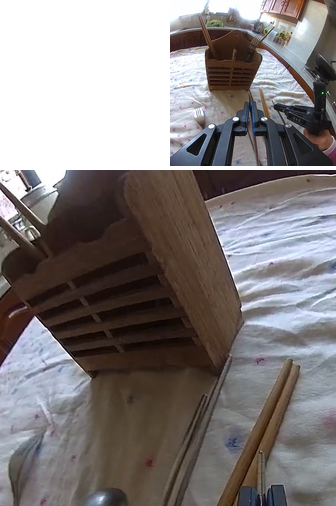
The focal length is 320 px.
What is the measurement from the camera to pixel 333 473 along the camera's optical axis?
0.389ft

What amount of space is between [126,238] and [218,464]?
12.9 centimetres

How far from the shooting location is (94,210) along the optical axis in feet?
0.677

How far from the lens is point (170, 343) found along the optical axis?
0.693ft

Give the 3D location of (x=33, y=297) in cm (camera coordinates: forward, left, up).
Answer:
(23.7, 10.8, 3.7)

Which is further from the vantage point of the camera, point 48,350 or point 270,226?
point 48,350

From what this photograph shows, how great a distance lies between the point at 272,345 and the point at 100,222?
0.147 m

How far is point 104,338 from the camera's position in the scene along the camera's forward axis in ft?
0.778

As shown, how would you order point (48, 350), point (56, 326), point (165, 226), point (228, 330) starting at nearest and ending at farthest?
1. point (165, 226)
2. point (228, 330)
3. point (56, 326)
4. point (48, 350)

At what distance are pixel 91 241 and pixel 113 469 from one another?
13.9 cm

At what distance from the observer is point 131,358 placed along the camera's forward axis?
242 mm

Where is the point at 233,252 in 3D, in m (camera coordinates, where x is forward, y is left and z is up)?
(0.342, -0.068, 0.097)

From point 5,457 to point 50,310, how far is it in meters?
0.160

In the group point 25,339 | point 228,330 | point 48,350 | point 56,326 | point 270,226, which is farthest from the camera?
point 25,339

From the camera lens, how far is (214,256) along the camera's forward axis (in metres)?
0.205

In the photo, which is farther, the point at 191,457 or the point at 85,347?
the point at 85,347

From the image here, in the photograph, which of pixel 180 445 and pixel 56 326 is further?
pixel 56 326

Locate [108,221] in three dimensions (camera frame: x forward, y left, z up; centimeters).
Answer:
(21.1, 4.6, 8.3)

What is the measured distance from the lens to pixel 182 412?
197 mm

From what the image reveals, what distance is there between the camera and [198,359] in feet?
0.678

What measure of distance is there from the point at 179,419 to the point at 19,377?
29.9cm

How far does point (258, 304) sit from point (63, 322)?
156 millimetres

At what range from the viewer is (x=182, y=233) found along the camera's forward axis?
0.177 metres
